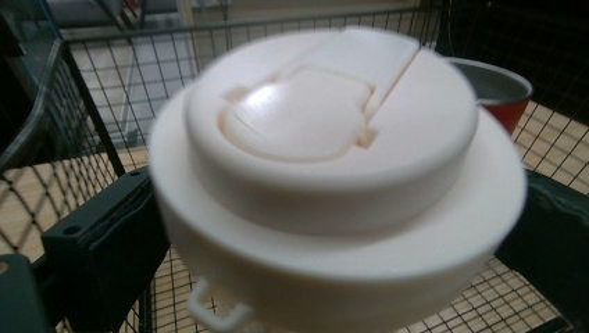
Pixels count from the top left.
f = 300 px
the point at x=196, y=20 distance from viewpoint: 51 inches
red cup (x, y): x=502, y=93
